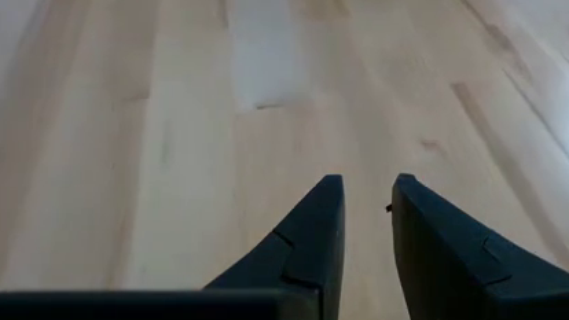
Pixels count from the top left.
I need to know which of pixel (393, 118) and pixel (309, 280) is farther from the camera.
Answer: pixel (393, 118)
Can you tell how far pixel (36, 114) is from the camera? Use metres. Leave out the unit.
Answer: 0.249
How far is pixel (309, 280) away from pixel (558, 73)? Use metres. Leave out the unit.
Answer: 0.303
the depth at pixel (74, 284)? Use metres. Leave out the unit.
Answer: 0.186
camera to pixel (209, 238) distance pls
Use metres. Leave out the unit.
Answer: 0.200
